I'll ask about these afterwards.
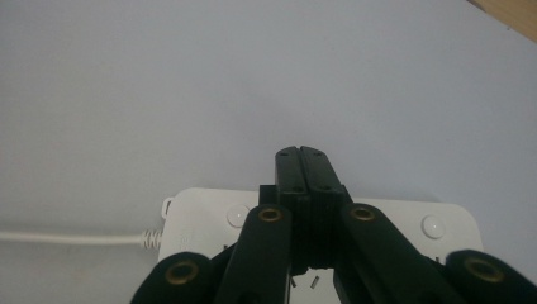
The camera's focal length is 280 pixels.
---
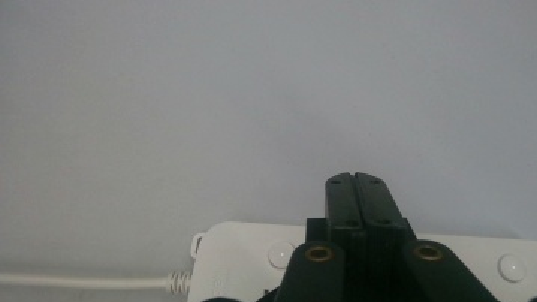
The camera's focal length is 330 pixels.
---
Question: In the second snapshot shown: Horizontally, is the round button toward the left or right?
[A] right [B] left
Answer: [A] right

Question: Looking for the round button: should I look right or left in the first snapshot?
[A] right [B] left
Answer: [A] right

